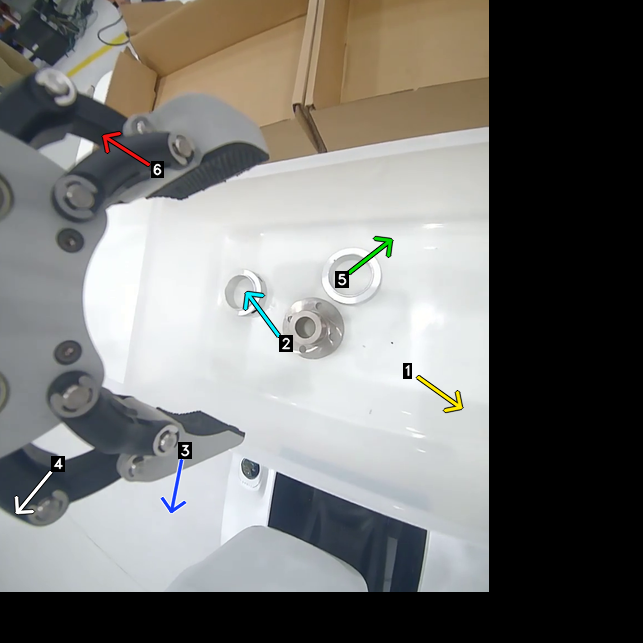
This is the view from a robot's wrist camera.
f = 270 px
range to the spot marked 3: 42.3 in
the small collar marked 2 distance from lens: 11.3 in
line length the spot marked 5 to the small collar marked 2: 5.7 in
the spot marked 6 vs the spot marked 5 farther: the spot marked 5
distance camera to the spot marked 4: 2.2 in
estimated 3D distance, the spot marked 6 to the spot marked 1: 10.2 in
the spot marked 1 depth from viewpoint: 7.1 in
